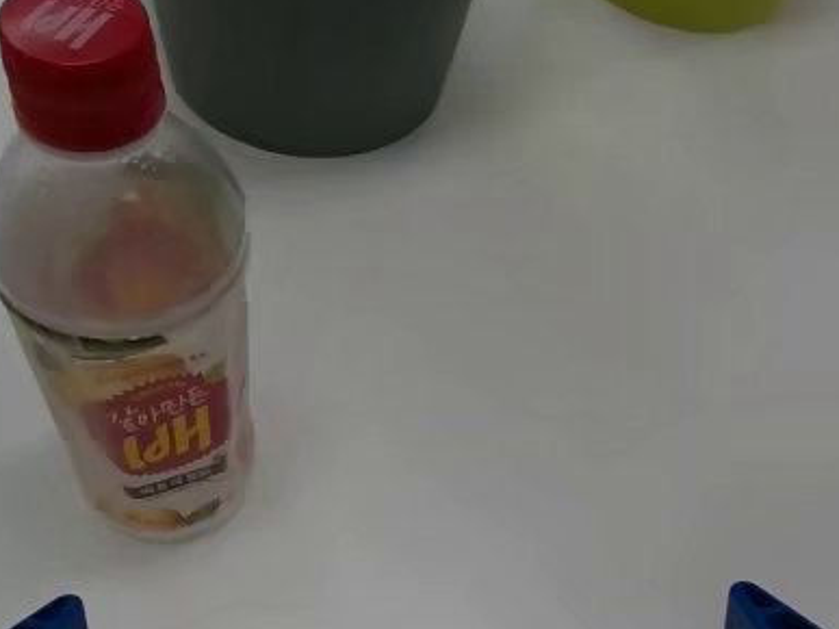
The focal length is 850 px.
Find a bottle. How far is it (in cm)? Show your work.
Position in the image: (120, 257)
Opposite edges: (7, 305), (243, 201)
Span in pixels = √((243 - 7)² + (305 - 201)²) = 258 px
Real span ≈ 6.5 cm
Depth = focal length · real span / span in pixels = 850 · 6.5 / 258 = 21.4 cm
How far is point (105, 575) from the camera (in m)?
0.321
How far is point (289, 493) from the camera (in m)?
0.349
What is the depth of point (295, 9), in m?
0.365
